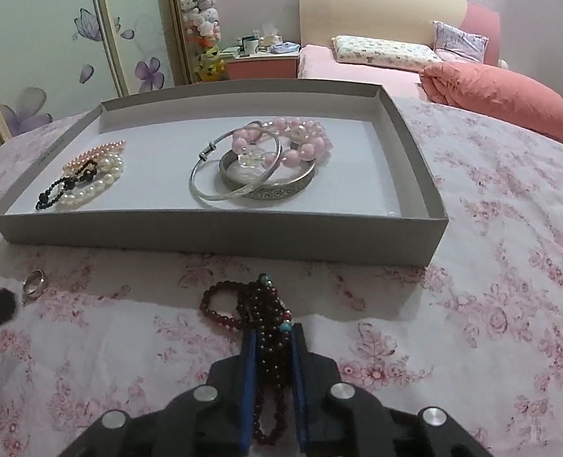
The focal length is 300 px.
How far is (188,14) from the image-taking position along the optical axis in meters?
1.58

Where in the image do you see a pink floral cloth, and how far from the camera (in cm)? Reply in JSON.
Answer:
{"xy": [519, 315], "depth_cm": 12.3}

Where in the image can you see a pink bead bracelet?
(265, 162)

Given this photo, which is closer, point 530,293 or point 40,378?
point 40,378

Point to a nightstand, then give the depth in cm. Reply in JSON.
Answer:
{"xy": [262, 64], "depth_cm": 170.7}

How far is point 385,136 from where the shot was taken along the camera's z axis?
0.24 m

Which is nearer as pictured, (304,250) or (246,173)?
(304,250)

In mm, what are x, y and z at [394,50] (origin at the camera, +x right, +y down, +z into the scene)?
(667, -1081, 1479)

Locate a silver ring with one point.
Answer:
(33,281)

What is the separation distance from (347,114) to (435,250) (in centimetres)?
19.0

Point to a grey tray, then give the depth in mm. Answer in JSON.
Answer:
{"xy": [216, 235], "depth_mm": 148}

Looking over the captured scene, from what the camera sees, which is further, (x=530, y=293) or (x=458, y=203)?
(x=458, y=203)

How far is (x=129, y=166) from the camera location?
24.1 centimetres

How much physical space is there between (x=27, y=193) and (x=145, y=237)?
0.576ft

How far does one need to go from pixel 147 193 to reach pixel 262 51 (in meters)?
1.93

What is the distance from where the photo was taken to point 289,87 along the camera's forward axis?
285mm

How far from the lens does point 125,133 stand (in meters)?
0.30

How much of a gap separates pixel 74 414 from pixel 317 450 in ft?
0.39

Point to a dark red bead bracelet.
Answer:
[248,306]

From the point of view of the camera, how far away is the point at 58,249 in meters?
0.17

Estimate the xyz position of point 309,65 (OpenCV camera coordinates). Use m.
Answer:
(0.158, -0.897, 1.473)

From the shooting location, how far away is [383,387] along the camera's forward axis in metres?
0.11

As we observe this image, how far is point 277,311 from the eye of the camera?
4.99 inches
